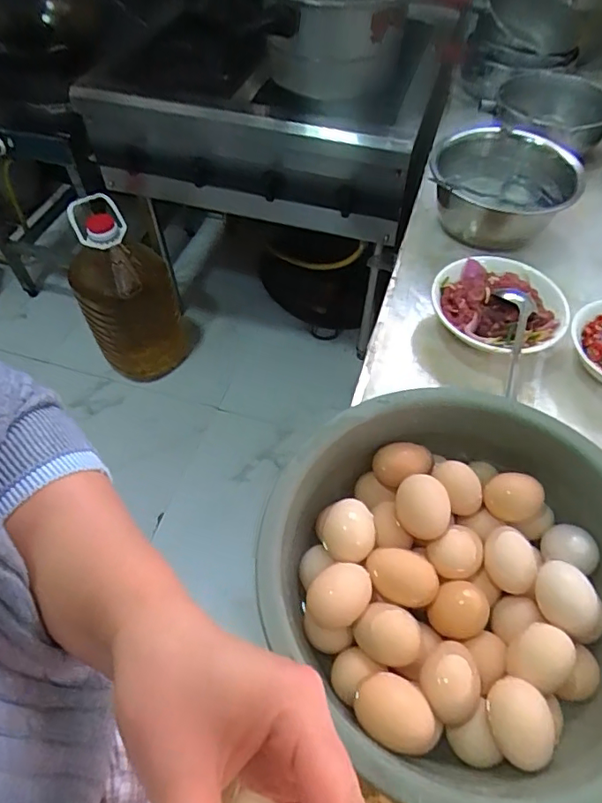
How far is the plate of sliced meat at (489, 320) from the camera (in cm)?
66.3
